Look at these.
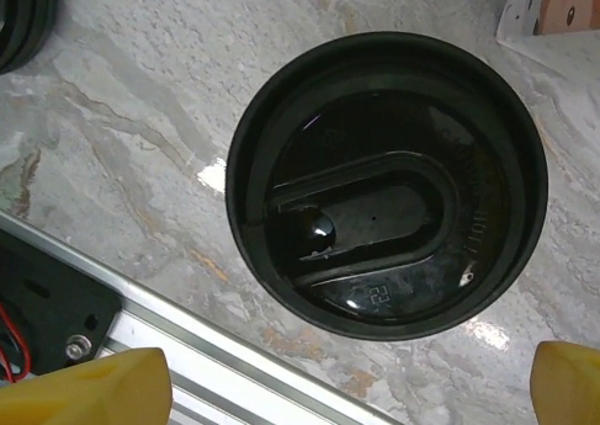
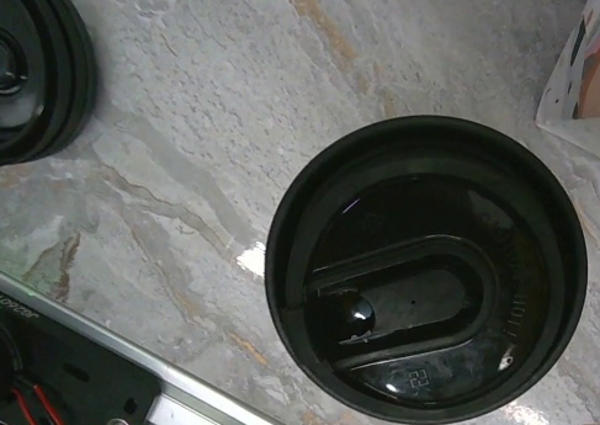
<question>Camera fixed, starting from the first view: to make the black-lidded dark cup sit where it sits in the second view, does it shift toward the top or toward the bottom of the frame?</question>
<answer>toward the bottom</answer>
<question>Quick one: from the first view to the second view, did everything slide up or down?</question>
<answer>down</answer>
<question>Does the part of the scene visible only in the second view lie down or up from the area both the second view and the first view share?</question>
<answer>up</answer>
